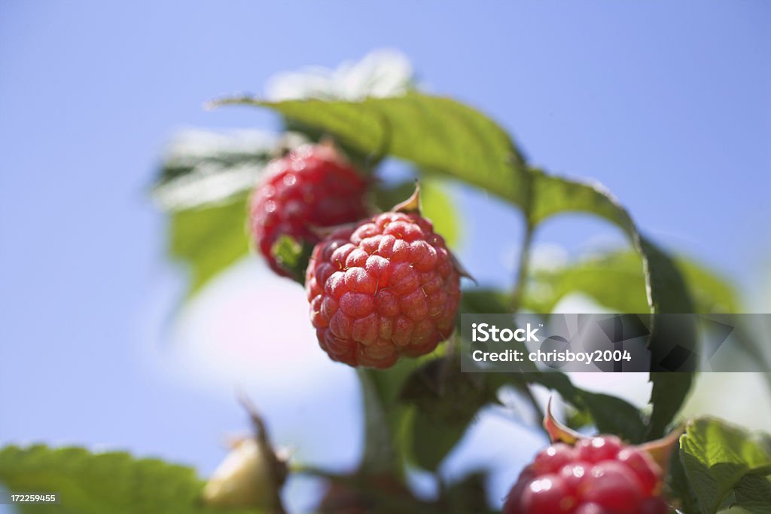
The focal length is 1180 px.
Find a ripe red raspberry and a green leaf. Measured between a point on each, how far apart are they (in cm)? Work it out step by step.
Ripe red raspberry: at (382, 291), depth ≈ 13.1 cm
Green leaf: at (487, 170), depth ≈ 17.1 cm
Offset in the image plane ≈ 2.2 cm
Depth offset = 17.1 - 13.1 = 4.0 cm
Distance = sqrt(offset in the image plane^2 + depth offset^2) = sqrt(2.2^2 + 4.0^2) = 4.6 cm
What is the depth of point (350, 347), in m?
0.13
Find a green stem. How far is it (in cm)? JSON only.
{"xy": [522, 267], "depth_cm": 16.8}
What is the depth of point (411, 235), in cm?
13.3
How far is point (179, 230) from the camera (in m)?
0.20
